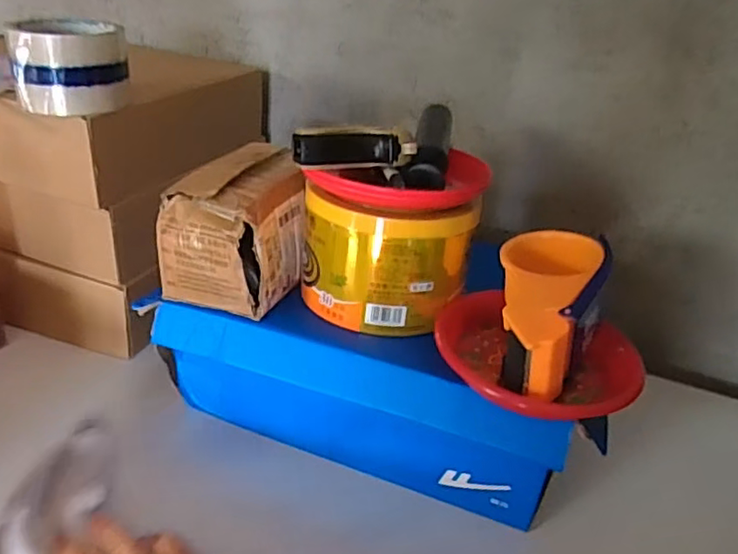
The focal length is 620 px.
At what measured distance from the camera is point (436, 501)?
1.629 ft

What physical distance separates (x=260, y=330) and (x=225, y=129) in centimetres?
27.1

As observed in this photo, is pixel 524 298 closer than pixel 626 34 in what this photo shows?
Yes

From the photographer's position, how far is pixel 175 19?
0.74m

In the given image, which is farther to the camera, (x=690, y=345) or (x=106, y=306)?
(x=690, y=345)

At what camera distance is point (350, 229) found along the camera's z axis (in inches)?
18.47

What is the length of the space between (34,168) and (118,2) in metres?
0.32

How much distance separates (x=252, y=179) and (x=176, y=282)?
101 millimetres

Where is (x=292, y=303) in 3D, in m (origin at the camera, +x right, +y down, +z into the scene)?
(-0.063, 0.022, 0.500)

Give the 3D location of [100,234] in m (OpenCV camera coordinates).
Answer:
(-0.241, -0.038, 0.548)

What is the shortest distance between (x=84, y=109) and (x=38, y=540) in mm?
321

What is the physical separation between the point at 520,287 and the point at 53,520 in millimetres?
361

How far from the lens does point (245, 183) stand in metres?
0.47

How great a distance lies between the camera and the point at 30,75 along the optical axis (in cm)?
47.0

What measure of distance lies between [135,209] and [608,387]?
0.43 meters

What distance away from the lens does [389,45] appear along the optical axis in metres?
0.66

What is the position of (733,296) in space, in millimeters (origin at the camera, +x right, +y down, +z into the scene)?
(375, 20, 638)

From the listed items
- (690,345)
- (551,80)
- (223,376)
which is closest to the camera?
(223,376)

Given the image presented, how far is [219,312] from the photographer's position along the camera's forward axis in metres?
0.48

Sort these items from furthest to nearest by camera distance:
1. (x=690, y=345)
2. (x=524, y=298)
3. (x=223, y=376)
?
(x=690, y=345) → (x=223, y=376) → (x=524, y=298)

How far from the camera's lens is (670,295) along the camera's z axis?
2.197 ft

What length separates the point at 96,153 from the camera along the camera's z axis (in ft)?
1.66
